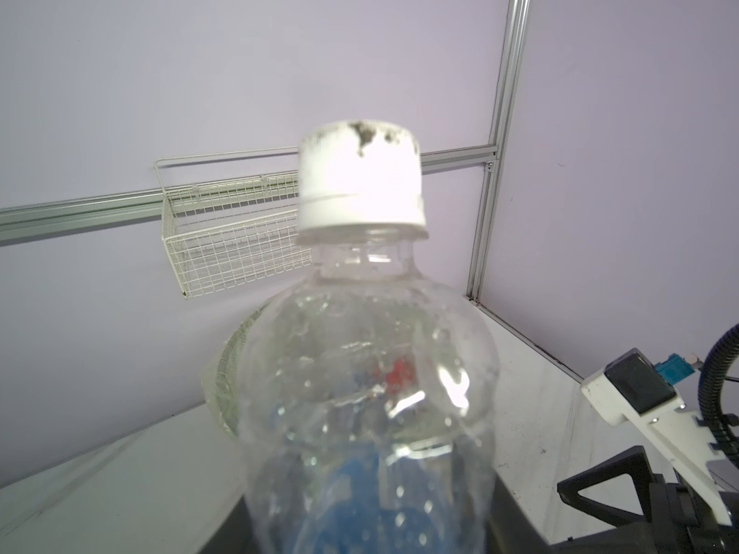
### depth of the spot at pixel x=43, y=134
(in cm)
39.1

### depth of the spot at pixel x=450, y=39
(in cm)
59.2

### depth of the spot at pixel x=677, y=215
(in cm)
49.9

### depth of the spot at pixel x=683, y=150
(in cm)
47.3

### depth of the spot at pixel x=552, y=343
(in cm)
77.0

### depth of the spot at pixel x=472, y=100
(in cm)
67.4

